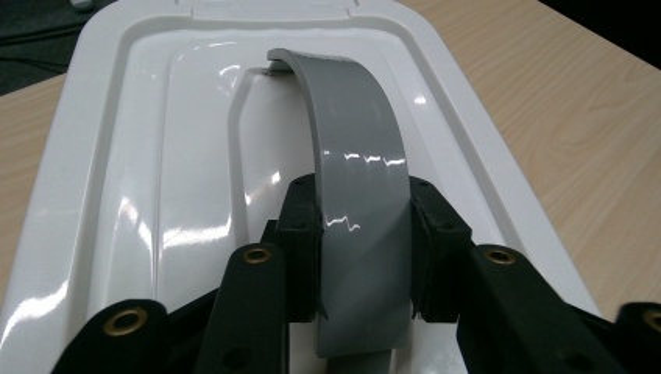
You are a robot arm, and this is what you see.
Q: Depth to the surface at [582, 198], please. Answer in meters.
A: In this image, the depth of the surface at [582, 198] is roughly 0.296 meters.
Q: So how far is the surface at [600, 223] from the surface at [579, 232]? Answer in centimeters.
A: Straight-line distance, the surface at [600, 223] to the surface at [579, 232]: 2.6 centimeters.
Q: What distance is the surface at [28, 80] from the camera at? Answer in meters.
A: From the lens, the surface at [28, 80] is about 1.107 meters away.
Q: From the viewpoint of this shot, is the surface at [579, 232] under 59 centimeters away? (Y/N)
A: Y
